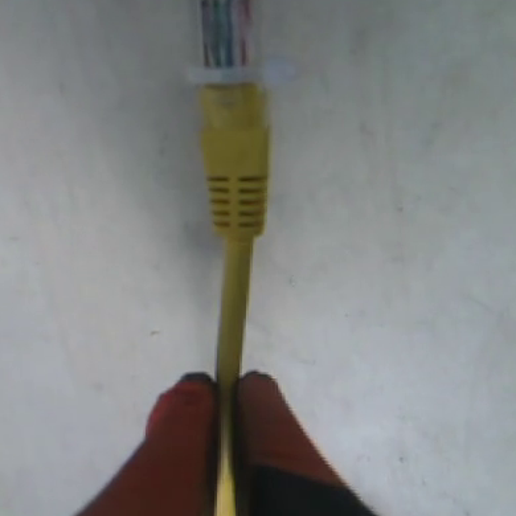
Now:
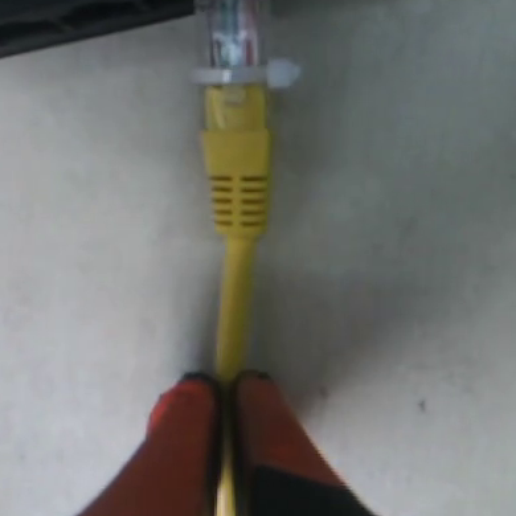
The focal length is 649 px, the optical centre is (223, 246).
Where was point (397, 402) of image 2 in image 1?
out of view
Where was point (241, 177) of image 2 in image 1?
moved
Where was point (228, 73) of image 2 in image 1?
moved
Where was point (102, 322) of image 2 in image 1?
[328, 138]
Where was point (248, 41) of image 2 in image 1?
moved
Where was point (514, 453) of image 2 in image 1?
out of view
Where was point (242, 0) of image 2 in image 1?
moved
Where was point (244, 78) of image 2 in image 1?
moved
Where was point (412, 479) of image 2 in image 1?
out of view
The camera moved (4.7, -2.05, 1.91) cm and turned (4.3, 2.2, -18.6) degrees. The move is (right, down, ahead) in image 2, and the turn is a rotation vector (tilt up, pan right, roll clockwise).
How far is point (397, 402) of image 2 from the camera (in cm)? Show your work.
In image 1: out of view, so can't triangulate
Depth ≈ 12.4 cm
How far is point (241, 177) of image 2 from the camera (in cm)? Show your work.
In image 1: it moved, so can't triangulate
Depth ≈ 10.8 cm
